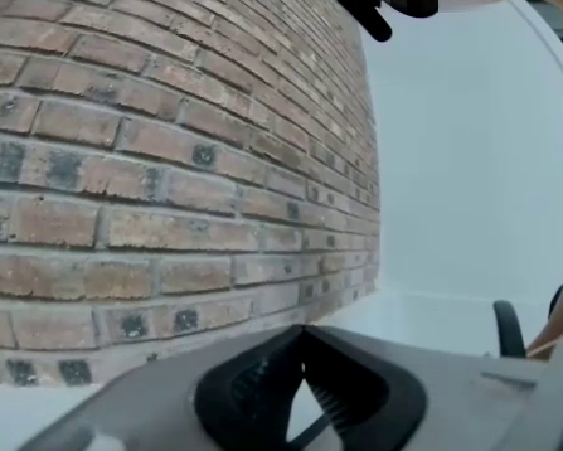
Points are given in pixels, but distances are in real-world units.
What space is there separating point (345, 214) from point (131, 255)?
0.52m

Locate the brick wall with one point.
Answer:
(112,166)

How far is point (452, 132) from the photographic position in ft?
1.92

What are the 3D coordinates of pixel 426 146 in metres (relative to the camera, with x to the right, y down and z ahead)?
(0.623, -0.350, 0.664)

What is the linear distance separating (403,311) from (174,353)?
81.0cm

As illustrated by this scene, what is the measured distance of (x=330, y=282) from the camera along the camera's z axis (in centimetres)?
48.6

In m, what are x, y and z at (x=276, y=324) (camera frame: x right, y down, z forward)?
(-0.012, 0.197, 0.350)

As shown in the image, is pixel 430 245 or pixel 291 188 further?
pixel 430 245

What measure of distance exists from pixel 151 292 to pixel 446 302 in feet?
2.96

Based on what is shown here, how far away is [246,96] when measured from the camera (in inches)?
12.33

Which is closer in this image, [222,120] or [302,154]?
[222,120]

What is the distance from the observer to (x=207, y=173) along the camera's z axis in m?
0.27

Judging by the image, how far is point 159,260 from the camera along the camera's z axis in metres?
0.22

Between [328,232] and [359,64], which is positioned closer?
[328,232]

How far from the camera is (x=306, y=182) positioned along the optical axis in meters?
0.43

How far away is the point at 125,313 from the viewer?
0.18 meters

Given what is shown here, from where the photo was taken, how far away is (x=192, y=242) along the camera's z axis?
0.820 ft

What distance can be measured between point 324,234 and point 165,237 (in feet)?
1.17
